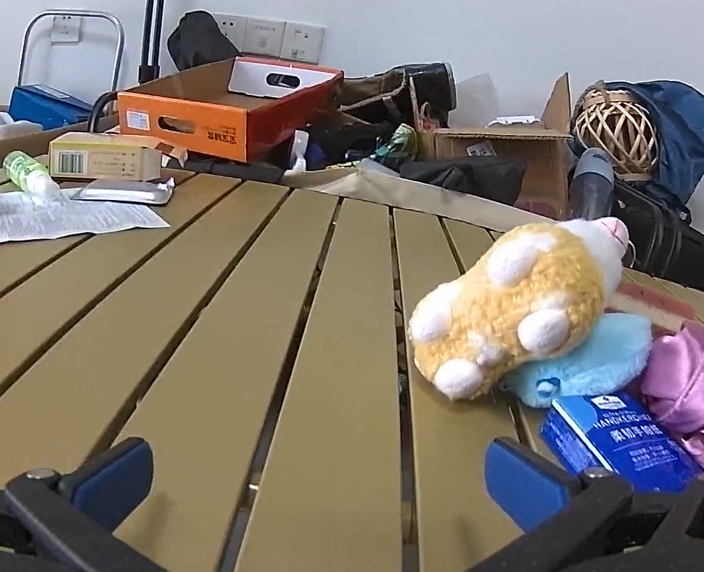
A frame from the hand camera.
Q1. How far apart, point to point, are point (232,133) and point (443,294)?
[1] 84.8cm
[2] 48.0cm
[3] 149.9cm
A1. 2

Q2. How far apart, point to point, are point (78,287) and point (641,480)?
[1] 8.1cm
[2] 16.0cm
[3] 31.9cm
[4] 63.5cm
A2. 3

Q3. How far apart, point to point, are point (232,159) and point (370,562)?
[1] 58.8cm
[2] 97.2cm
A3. 1

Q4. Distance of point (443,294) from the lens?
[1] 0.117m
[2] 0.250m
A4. 2

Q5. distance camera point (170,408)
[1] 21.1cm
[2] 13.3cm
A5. 1

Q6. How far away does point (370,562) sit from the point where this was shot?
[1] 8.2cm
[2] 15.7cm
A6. 2

